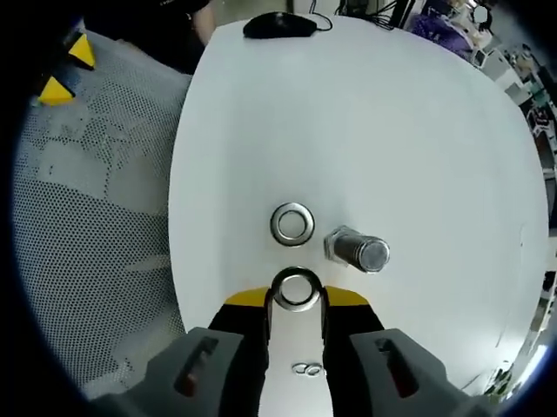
> Width across the washer at (289, 208), please.
Approx. 0.038 metres.
> How far is the washer at (289, 208) from where the picture was taken?
Approx. 0.158 metres.
